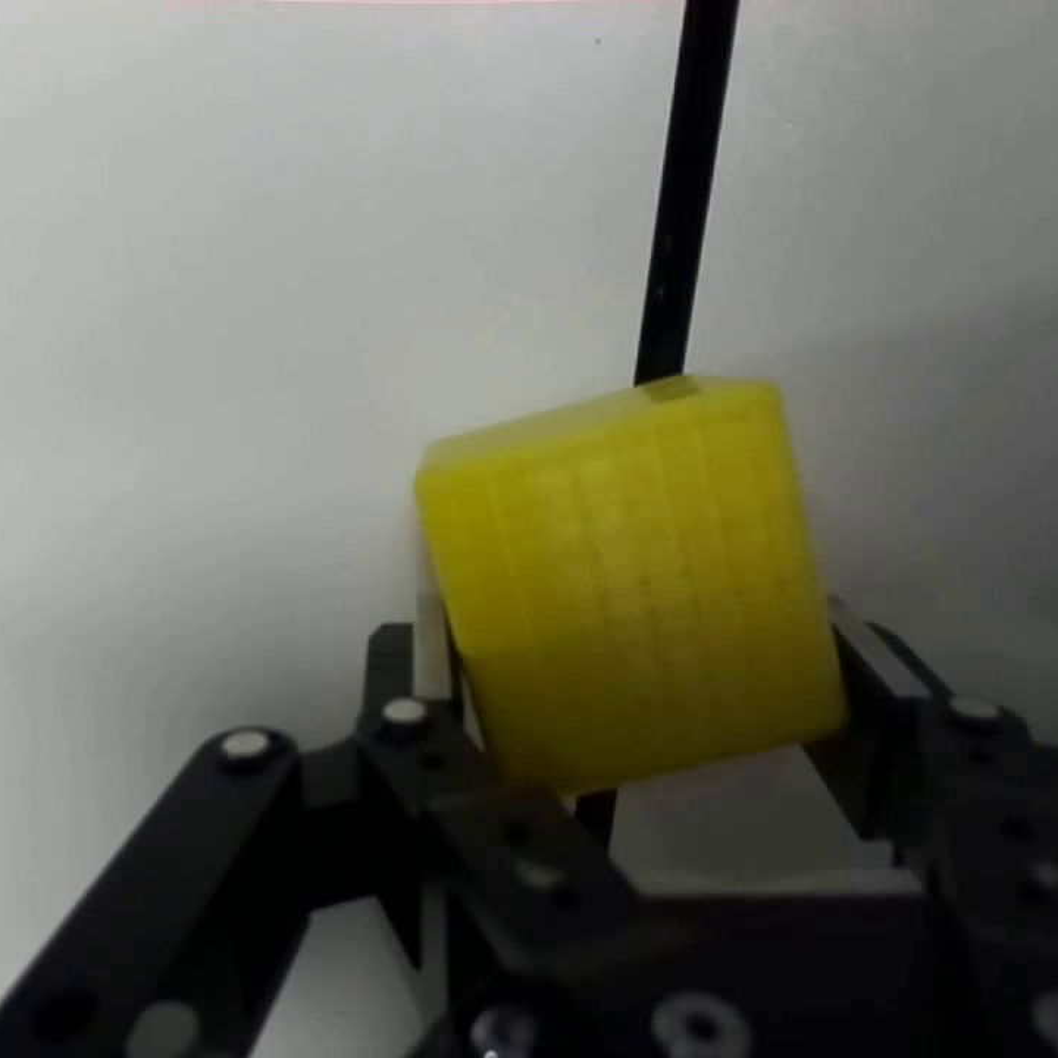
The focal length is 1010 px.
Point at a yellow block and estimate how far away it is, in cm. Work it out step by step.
Pixel: (612, 509)
Opposite edges: (452, 627), (809, 542)
Size in pixels = √((809 - 452)² + (627 - 542)²) = 367 px
True size ≈ 5.1 cm
Distance = focal length · true size / size in pixels = 1010 · 5.1 / 367 = 14.0 cm
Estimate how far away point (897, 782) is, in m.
0.133
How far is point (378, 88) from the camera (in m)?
0.180
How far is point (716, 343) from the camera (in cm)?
18.2
